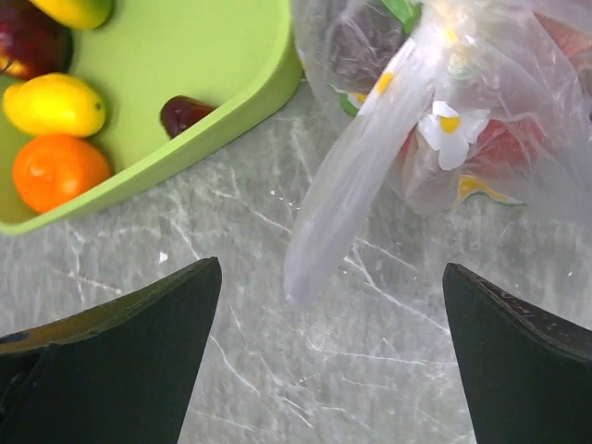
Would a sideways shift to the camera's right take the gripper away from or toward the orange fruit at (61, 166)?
away from

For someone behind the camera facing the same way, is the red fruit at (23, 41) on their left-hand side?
yes

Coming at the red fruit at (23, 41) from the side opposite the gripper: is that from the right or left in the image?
left

